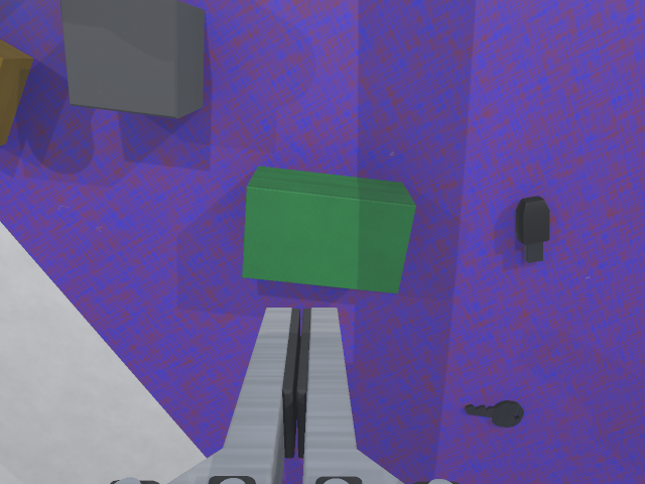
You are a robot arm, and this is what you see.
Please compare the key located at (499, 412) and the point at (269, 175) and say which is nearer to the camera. point at (269, 175)
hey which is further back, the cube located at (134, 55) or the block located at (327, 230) block
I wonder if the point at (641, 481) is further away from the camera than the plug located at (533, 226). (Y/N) Y
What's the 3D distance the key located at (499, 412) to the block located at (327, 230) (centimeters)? 18.4
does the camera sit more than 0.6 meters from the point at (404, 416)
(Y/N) N
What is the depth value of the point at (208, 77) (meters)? 0.211
